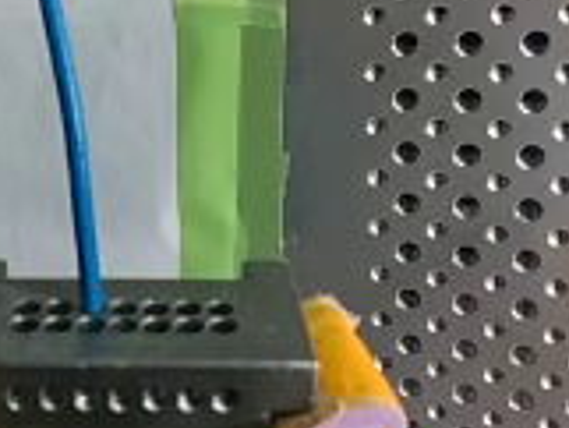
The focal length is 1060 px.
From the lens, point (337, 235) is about 41 centimetres away.
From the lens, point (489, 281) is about 41 centimetres away.
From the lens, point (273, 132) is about 39 centimetres away.
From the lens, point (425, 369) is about 43 centimetres away.
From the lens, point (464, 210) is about 40 centimetres away.
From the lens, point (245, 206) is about 41 centimetres away.
